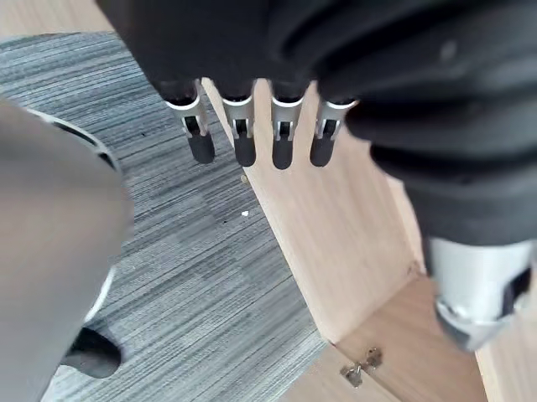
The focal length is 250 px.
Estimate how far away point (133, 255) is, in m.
0.533
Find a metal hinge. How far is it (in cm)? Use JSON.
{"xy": [351, 373], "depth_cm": 57.6}
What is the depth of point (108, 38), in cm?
50.5
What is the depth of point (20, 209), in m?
0.121
